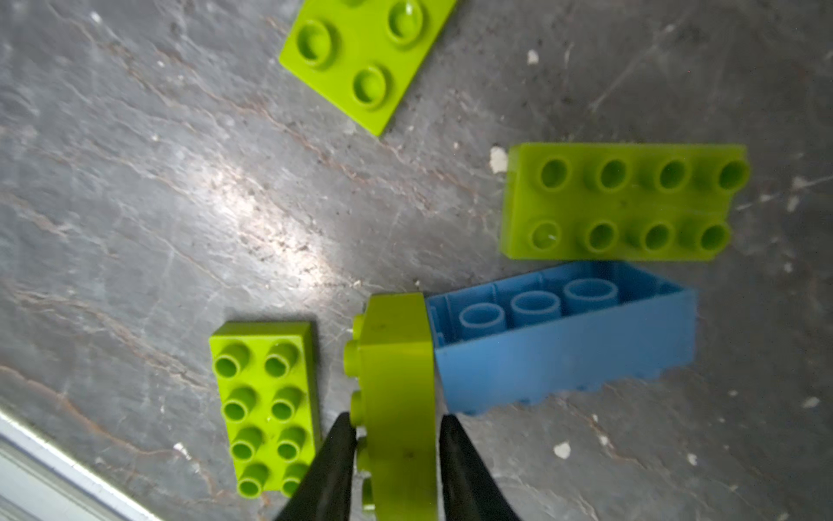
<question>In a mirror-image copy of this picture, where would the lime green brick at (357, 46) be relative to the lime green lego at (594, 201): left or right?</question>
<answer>Right.</answer>
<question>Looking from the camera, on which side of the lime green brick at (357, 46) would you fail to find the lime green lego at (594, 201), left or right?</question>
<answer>Left.</answer>
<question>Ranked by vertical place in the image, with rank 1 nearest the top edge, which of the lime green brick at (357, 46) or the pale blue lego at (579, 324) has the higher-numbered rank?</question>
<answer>The pale blue lego.</answer>
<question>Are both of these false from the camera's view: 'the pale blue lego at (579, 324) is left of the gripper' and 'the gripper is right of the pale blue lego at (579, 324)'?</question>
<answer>Yes.</answer>
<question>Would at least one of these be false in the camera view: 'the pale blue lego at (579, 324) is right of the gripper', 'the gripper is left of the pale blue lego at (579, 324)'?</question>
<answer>No.</answer>
